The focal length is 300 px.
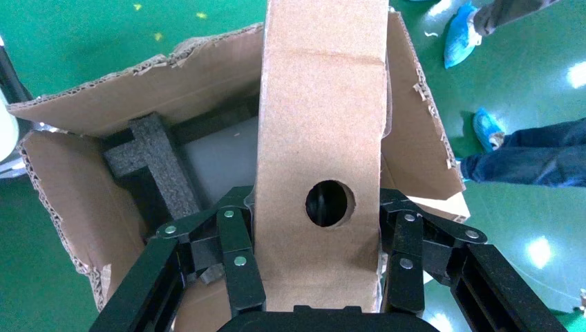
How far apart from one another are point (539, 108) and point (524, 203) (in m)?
0.489

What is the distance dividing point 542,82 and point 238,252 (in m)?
1.862

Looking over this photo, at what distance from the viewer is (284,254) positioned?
4.60 inches

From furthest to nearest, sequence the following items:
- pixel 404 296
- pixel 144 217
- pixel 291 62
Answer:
pixel 144 217, pixel 291 62, pixel 404 296

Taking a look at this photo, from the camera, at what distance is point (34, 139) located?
0.300 metres

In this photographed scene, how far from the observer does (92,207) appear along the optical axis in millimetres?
352

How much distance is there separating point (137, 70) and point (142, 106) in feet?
0.345

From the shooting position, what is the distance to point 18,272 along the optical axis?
1070 mm

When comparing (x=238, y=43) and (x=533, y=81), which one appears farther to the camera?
(x=533, y=81)

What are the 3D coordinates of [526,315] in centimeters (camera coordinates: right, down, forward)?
(5.8, 3.7, 7.5)

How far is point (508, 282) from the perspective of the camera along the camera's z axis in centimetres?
8.5

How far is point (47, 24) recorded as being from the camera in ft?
1.445

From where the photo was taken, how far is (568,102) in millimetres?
1473

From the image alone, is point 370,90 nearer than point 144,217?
Yes

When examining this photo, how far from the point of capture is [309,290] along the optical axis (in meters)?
0.118

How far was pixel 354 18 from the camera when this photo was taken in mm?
119

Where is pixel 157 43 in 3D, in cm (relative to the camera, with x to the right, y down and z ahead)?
(-21.6, -19.8, 47.2)

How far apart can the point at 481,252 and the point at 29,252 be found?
1437 millimetres

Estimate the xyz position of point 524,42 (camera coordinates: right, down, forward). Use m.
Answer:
(1.076, -0.595, 1.400)

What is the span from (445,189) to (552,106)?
1.558 meters

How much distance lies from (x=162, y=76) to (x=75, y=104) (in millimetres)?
87

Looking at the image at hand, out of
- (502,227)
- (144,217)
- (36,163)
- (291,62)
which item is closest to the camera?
(291,62)

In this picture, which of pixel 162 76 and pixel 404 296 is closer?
pixel 404 296
